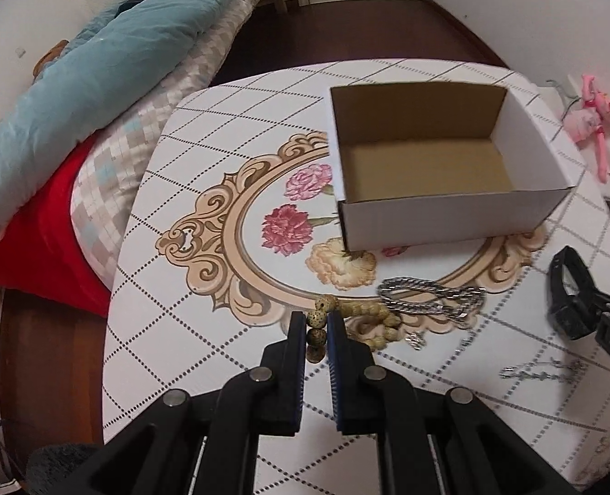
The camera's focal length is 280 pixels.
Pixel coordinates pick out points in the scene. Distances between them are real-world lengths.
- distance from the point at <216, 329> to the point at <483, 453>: 0.20m
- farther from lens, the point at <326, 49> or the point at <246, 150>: the point at <326, 49>
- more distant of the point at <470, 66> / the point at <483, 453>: the point at <470, 66>
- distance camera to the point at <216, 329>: 0.20m
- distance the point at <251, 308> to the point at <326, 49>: 1.35m
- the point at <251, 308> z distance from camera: 0.21m
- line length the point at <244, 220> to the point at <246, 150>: 0.09m
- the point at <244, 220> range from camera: 0.24m
